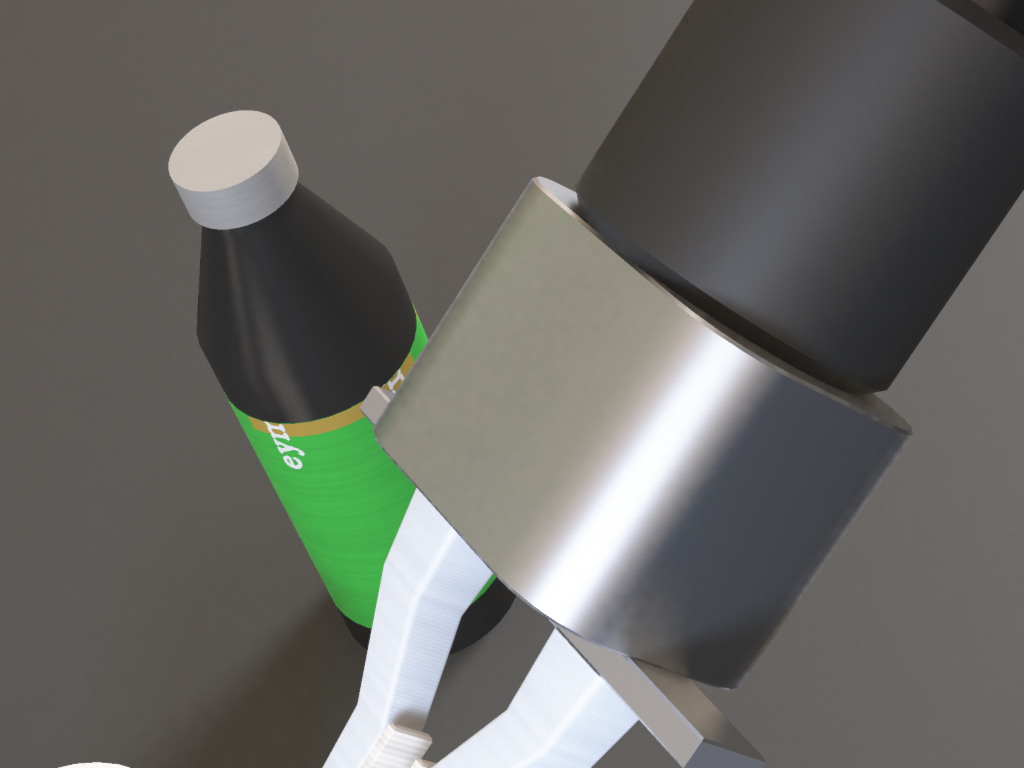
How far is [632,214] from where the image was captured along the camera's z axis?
390mm

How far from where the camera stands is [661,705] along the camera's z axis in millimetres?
385

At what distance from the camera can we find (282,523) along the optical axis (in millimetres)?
761

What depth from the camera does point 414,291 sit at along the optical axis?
81.9 cm

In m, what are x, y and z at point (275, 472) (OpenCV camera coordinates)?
(-0.065, 0.024, 0.658)

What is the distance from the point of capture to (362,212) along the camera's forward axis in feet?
2.808

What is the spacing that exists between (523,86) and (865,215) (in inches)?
20.05

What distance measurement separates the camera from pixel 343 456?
2.109 feet

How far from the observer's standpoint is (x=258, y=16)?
0.958 m

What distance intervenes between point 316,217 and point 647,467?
25.2cm

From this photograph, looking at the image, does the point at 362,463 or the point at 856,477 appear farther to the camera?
the point at 362,463

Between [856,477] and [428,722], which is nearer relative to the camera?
[856,477]

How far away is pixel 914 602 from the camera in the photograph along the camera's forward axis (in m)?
0.672

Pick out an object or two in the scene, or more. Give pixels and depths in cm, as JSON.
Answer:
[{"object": "bottle", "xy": [307, 353], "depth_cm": 61.9}]

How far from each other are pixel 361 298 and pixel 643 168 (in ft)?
0.784

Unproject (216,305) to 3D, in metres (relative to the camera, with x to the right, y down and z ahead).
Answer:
(-0.076, -0.020, 0.621)

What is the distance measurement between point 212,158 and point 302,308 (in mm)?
45

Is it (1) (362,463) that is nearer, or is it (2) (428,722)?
(1) (362,463)
